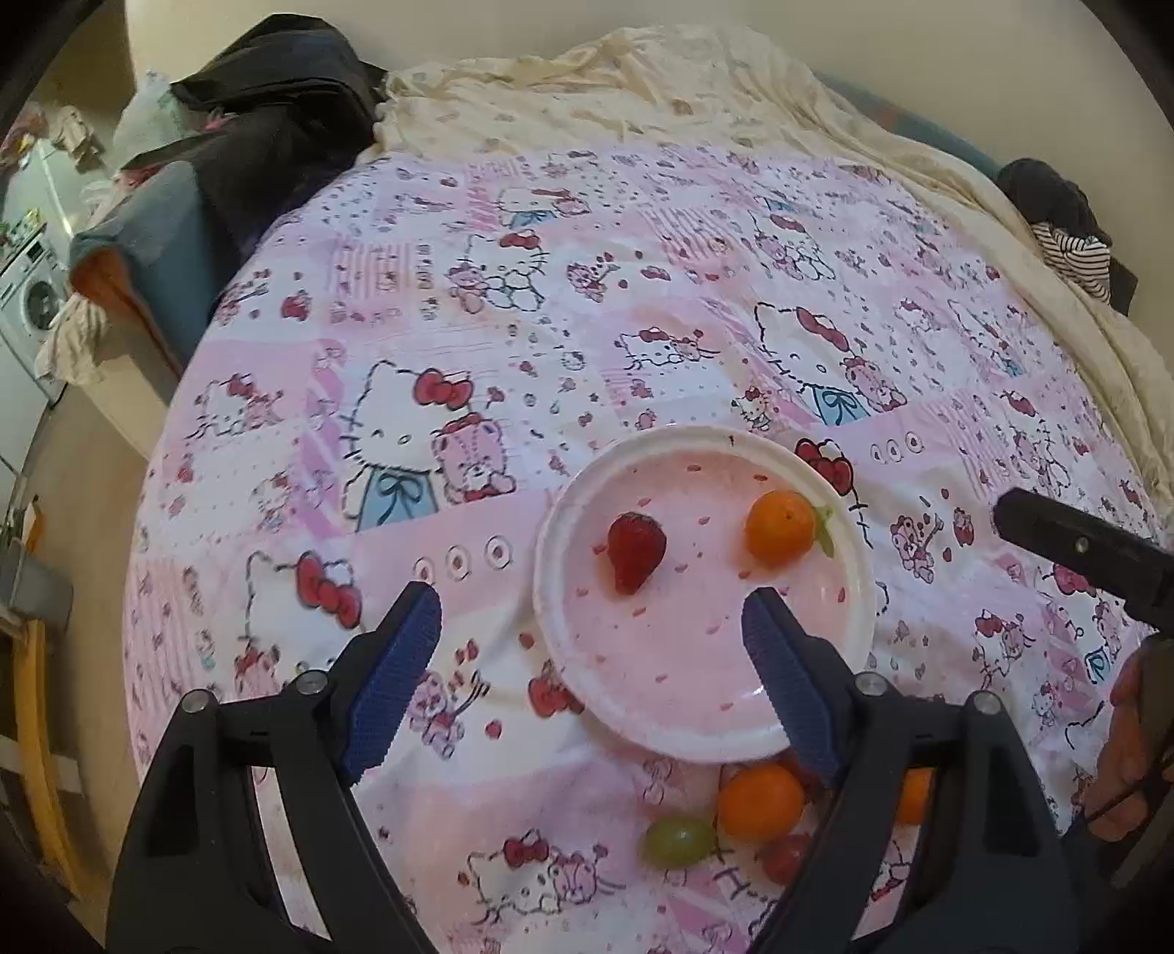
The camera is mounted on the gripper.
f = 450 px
Sanity check: how long is the strawberry at <637, 541> really? -> 4.2 centimetres
What's the grasp width for the strawberry at <637, 541>? -> 3.0 centimetres
From the camera's point of view, which is nearer: the cream blanket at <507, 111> or the orange fruit at <760, 803>? -> the orange fruit
